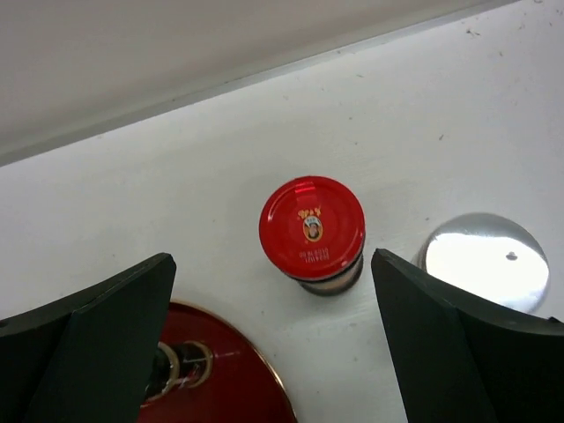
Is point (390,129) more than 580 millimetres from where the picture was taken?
No.
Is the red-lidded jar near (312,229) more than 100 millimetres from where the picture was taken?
Yes.
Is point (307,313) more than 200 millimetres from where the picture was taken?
Yes.
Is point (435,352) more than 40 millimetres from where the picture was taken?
Yes.
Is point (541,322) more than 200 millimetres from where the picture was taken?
No.
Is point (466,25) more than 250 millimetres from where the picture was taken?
Yes.
